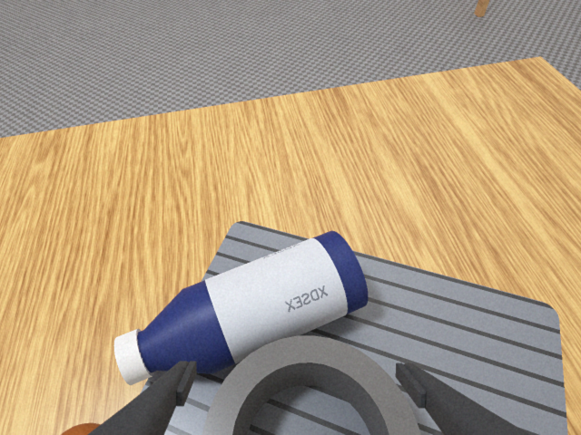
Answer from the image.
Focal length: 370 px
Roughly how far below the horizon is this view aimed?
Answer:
Approximately 52 deg
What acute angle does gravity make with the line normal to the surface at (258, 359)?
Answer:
Approximately 0 deg
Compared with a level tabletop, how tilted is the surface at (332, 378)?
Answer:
Approximately 90 deg
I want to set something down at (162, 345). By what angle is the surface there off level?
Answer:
Approximately 36 deg
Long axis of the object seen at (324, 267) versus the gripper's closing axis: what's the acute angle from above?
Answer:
Approximately 23 deg
